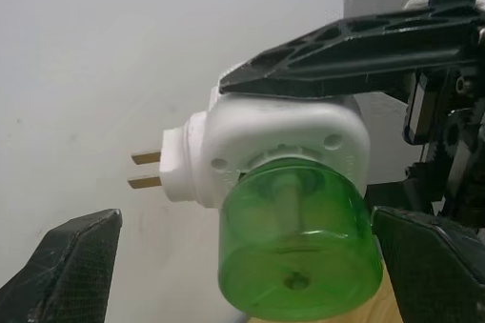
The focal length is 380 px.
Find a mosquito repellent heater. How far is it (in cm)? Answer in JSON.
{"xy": [281, 142], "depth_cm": 10.1}
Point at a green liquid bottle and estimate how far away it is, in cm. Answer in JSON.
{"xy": [299, 242], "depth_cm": 8.6}
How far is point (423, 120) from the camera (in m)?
0.120
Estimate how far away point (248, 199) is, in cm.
9.7
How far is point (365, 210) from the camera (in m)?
0.102
